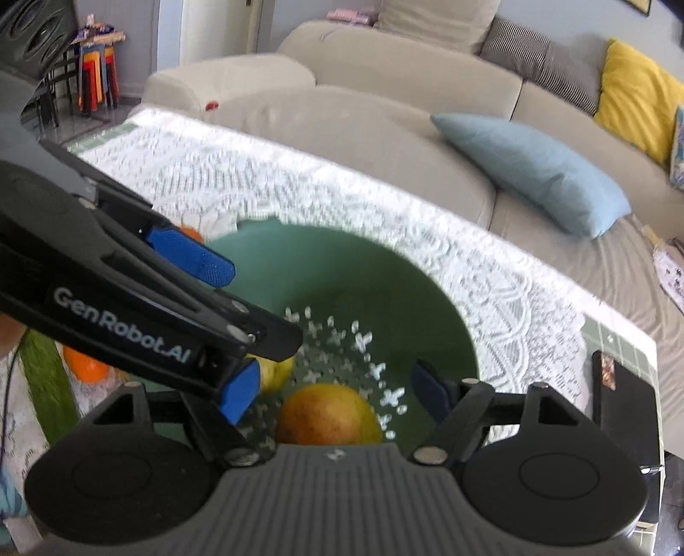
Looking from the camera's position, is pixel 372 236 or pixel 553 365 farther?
pixel 372 236

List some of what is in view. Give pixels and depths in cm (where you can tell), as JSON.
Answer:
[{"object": "black box", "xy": [622, 394]}, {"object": "orange-yellow fruit", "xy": [327, 417]}, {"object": "pear", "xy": [276, 372], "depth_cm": 19.0}, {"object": "green cucumber", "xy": [45, 381]}]

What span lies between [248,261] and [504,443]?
20.8 cm

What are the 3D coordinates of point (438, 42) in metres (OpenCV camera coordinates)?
(0.381, -0.920, 0.896)

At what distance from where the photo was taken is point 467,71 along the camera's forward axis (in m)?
0.875

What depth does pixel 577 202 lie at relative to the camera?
441 millimetres

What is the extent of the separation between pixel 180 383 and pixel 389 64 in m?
1.251

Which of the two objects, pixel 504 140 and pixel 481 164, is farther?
pixel 481 164

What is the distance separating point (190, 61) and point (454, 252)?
2641mm

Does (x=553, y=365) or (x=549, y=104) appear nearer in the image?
(x=553, y=365)

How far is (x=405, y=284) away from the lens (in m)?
0.225

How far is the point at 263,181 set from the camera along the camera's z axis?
1.412 feet

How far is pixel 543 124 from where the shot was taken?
83.0 centimetres

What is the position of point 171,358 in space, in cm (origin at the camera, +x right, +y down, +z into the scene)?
(-3.8, 1.6, 6.5)

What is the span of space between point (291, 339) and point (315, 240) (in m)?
0.114

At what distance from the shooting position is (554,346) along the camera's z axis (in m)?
0.302

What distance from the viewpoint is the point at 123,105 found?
1.923m

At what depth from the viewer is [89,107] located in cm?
170.7
